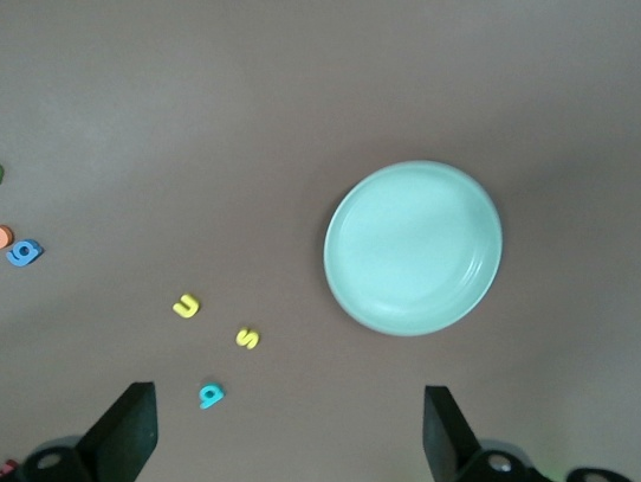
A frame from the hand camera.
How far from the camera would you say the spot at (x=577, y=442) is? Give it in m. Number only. 0.610
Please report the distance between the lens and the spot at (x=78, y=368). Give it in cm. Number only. 55.9
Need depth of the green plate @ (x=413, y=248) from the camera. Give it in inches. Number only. 20.7
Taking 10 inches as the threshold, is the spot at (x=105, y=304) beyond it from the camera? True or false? true
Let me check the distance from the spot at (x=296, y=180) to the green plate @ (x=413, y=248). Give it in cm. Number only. 15.4
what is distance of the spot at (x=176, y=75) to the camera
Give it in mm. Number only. 469
